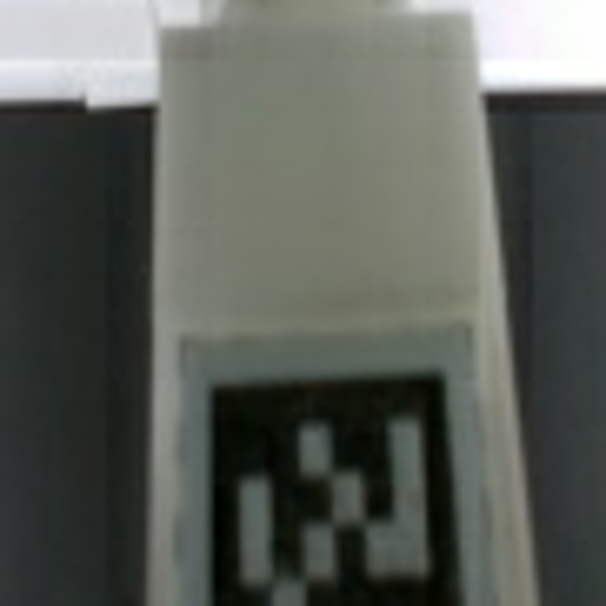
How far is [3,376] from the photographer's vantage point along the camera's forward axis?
298 millimetres

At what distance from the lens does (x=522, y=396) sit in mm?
290

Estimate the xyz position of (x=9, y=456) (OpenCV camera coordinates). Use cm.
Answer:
(-8.8, 2.6, 31.8)

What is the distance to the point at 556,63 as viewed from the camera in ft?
0.608

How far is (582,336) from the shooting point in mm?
277

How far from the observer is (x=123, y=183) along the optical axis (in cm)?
25.6

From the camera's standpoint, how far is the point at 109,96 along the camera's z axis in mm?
194

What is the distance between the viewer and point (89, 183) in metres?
0.256

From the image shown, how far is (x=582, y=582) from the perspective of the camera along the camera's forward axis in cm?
33.7

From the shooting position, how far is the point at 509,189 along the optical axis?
0.251m

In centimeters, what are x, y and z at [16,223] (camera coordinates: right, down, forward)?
(-7.3, -1.1, 26.5)

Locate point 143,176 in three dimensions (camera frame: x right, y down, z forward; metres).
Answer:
(-0.039, -0.017, 0.254)
